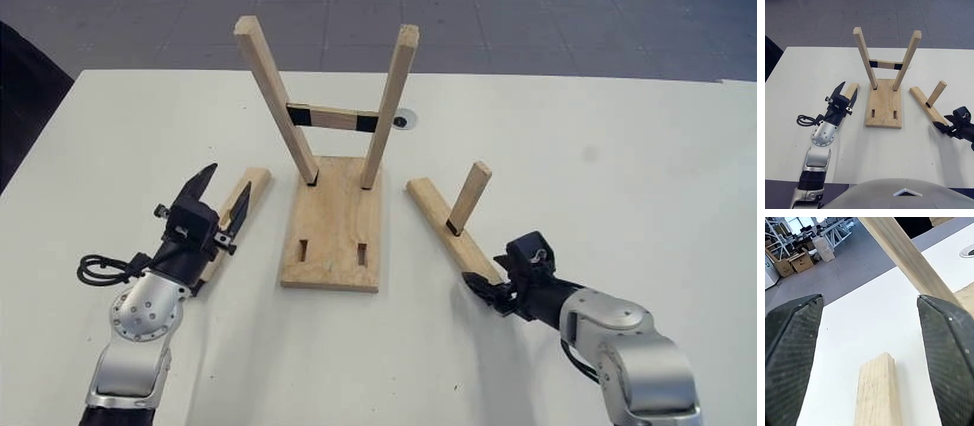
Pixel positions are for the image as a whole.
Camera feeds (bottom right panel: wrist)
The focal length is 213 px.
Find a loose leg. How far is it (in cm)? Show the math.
Pixel: (877, 406)
Opposite edges: (856, 400), (899, 400)
Span in the image = 899 − 856 = 43 px
Physical span ≈ 3.8 cm
Depth = focal length × physical span / span in the image = 213 × 3.8 / 43 = 18.8 cm
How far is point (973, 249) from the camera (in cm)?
39.7
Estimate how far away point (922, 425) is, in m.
0.17
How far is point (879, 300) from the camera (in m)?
0.40
